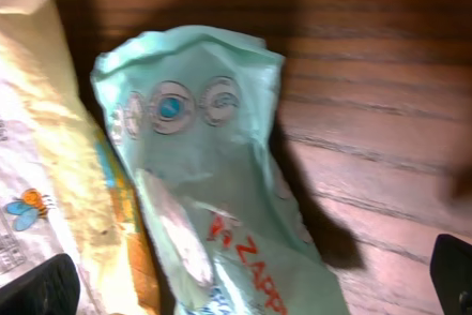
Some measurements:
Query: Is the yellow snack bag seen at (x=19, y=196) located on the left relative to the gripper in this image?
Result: yes
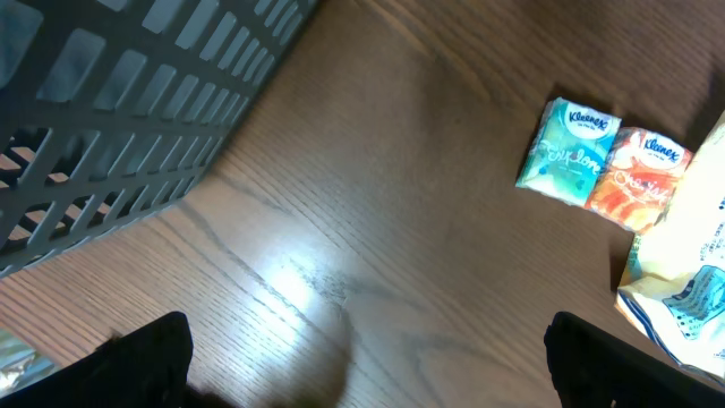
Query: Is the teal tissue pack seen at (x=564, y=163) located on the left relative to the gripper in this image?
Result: no
